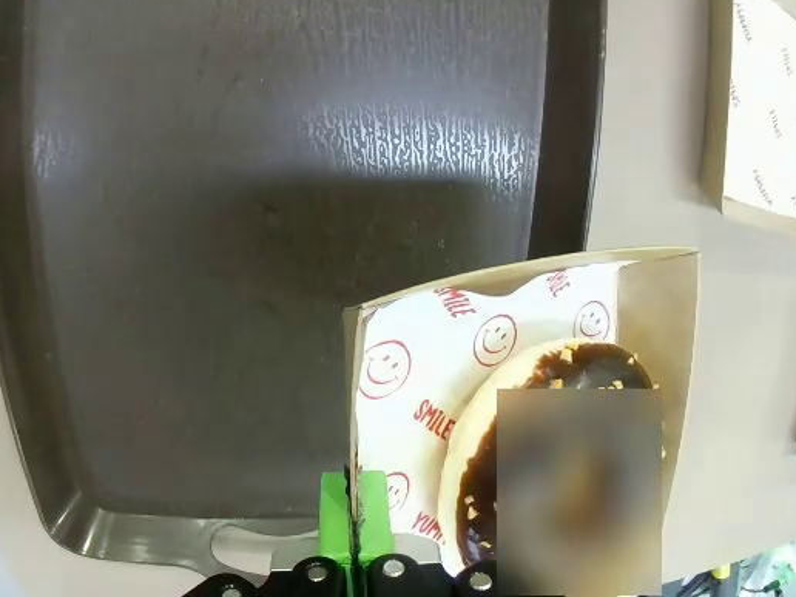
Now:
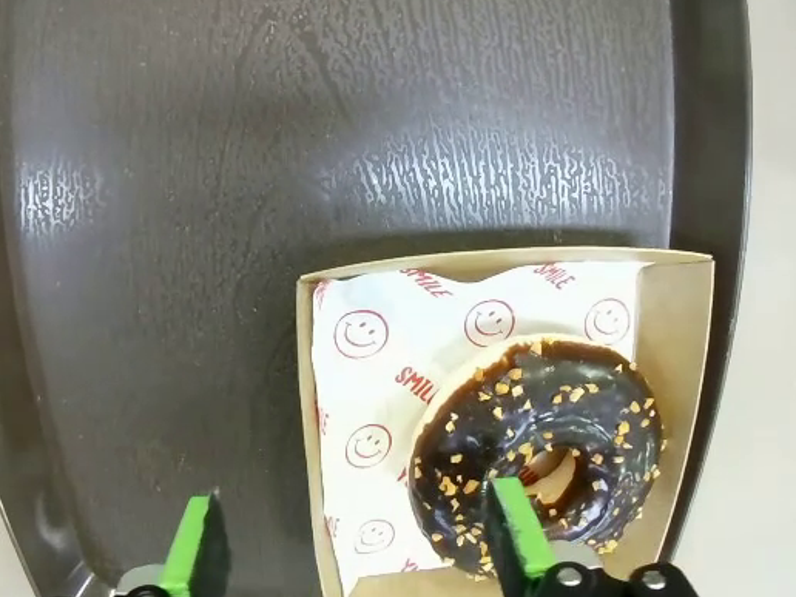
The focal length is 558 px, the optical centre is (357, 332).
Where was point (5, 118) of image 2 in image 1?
[30, 138]
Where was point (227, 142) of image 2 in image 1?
[205, 170]
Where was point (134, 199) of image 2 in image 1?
[134, 208]
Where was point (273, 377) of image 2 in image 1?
[233, 339]
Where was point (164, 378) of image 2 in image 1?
[151, 339]
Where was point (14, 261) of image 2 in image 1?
[35, 250]
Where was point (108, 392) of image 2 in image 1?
[107, 350]
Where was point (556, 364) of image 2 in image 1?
moved
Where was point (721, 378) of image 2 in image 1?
hidden
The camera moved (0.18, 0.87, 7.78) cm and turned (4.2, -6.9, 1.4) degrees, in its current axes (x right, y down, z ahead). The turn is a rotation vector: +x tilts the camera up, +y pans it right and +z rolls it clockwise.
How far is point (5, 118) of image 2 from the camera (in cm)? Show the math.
In image 1: (30, 138)
Lens distortion: too large to triangulate
Estimated depth ≈ 16.9 cm
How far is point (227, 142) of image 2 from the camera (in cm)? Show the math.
In image 1: (205, 170)
Lens distortion: too large to triangulate
Estimated depth ≈ 17.4 cm
